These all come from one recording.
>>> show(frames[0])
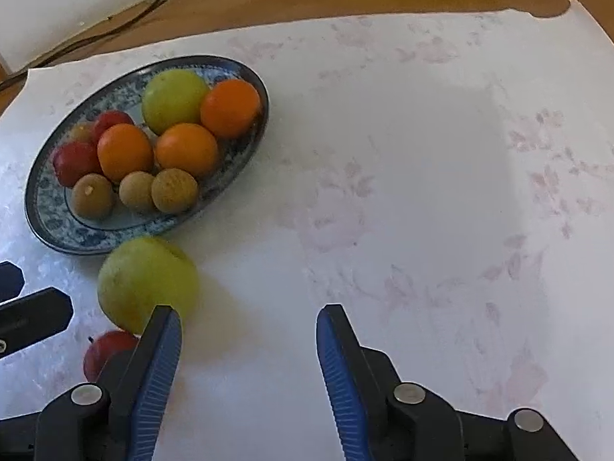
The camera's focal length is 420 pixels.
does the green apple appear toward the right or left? Left.
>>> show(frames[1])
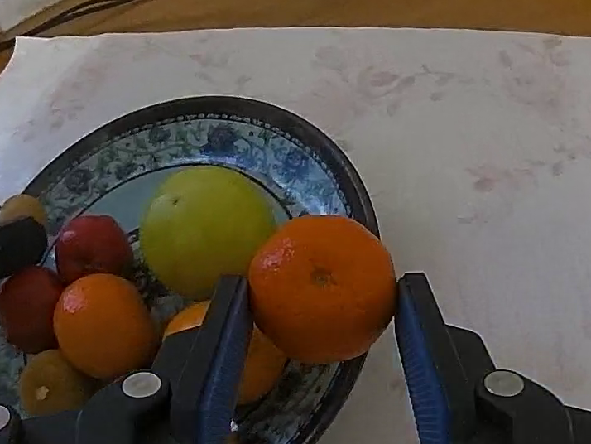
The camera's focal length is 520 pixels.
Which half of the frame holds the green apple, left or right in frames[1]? Left.
